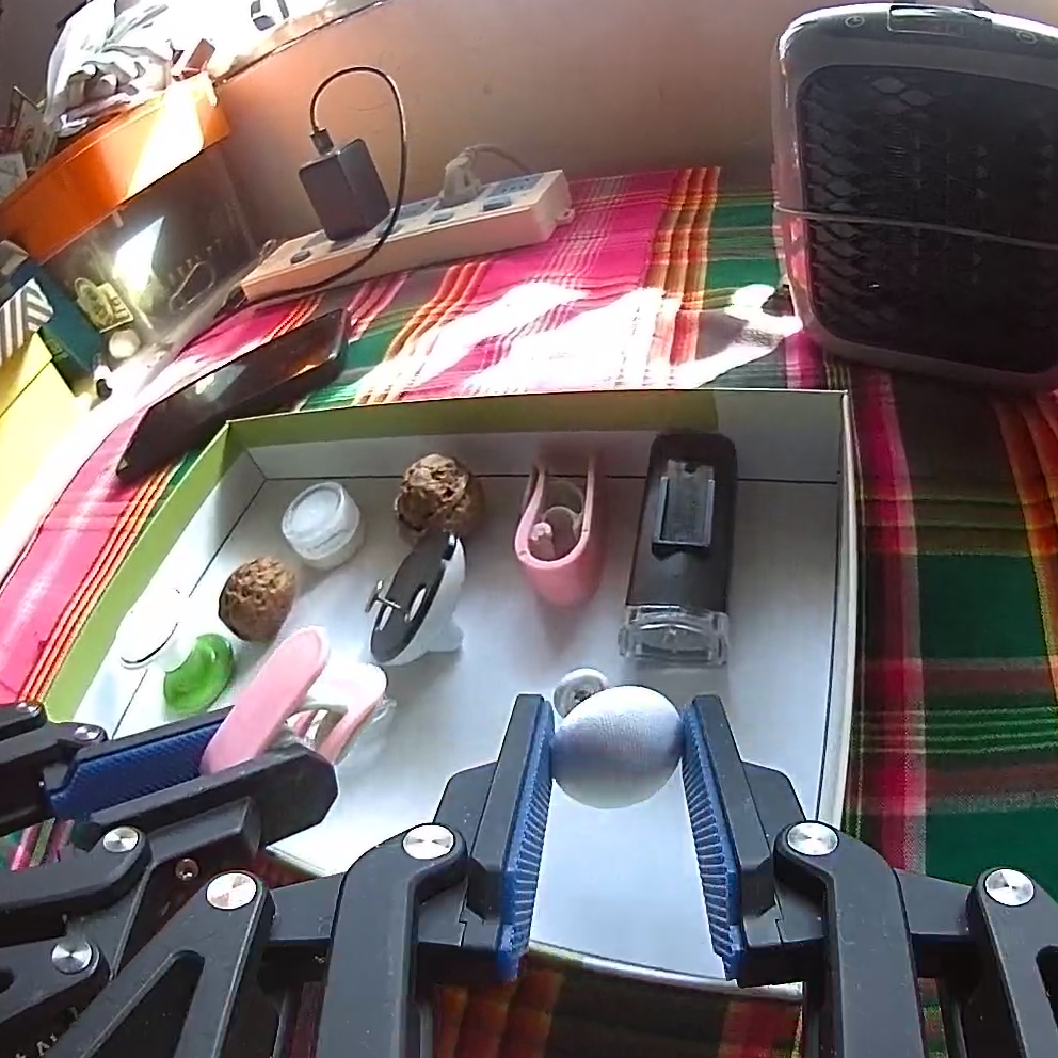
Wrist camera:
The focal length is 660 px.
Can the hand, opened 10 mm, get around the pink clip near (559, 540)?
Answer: Nope
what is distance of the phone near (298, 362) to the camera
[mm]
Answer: 316 mm
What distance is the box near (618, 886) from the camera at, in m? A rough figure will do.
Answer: 0.13 m
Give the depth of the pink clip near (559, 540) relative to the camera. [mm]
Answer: 187 mm
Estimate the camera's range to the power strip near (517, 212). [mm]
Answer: 355 mm
